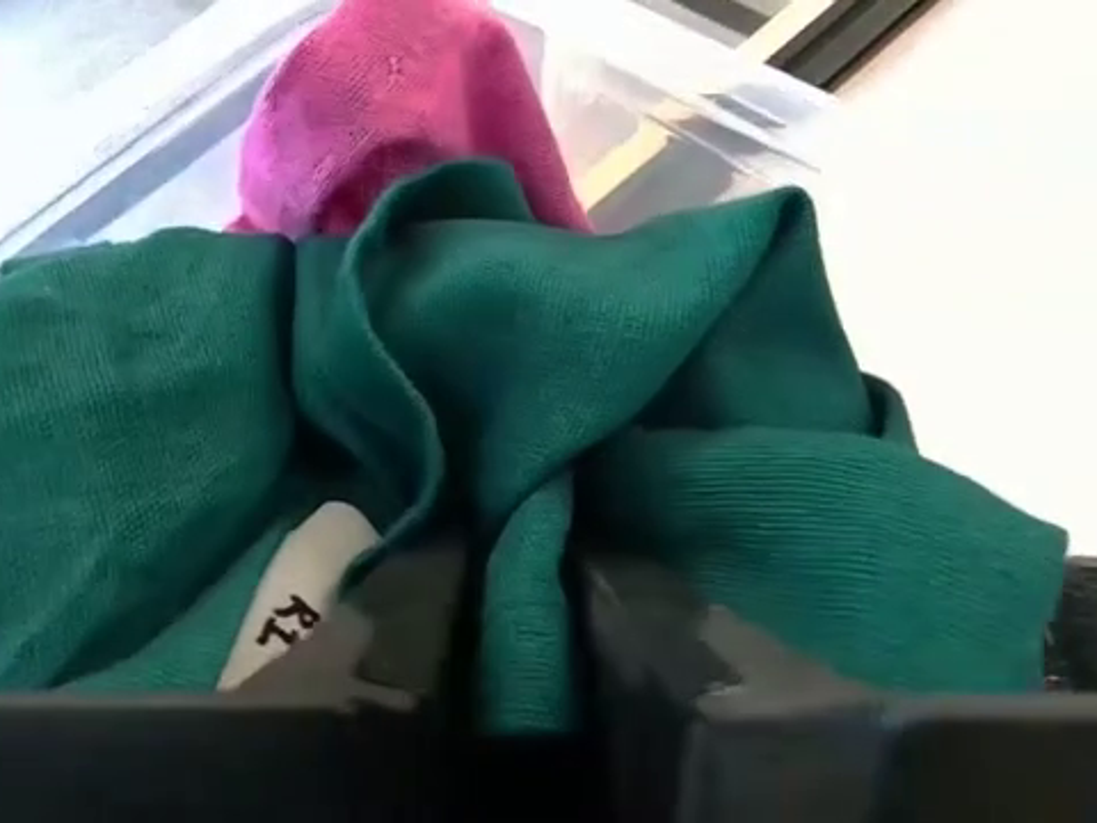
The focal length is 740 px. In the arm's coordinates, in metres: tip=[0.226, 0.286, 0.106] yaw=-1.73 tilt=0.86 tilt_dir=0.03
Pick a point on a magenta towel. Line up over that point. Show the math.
Magenta towel: at (394, 115)
Spot straight below the gripper: (514, 547)
Error right in the picture ~ -0.010 m
Error up in the picture ~ 0.055 m
Picture right, in the arm's axes = (cos(yaw), sin(yaw)) = (cos(-1.73), sin(-1.73)) = (-0.159, -0.987)
Picture up, in the arm's axes = (-sin(yaw), cos(yaw)) = (0.987, -0.159)
Move = error right * picture right + error up * picture up = -0.010 * (-0.159, -0.987) + 0.055 * (0.987, -0.159) = (0.056, 0.001) m
Goal = tip + move = (0.226, 0.286) + (0.056, 0.001) = (0.282, 0.287) m
Length of the move = sqrt(0.056**2 + 0.001**2) = 0.056 m
Lined up already (within 0.02 m)? 0.056 >= 0.02, so no
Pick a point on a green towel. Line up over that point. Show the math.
Green towel: at (465, 458)
Spot straight below the gripper: (514, 547)
Error right in the picture ~ -0.003 m
Error up in the picture ~ 0.005 m
Picture right, in the arm's axes = (cos(yaw), sin(yaw)) = (cos(-1.73), sin(-1.73)) = (-0.159, -0.987)
Picture up, in the arm's axes = (-sin(yaw), cos(yaw)) = (0.987, -0.159)
Move = error right * picture right + error up * picture up = -0.003 * (-0.159, -0.987) + 0.005 * (0.987, -0.159) = (0.005, 0.002) m
Goal = tip + move = (0.226, 0.286) + (0.005, 0.002) = (0.231, 0.288) m
Length of the move = sqrt(0.005**2 + 0.002**2) = 0.005 m
Lined up already (within 0.02 m)? 0.005 < 0.02, so yes
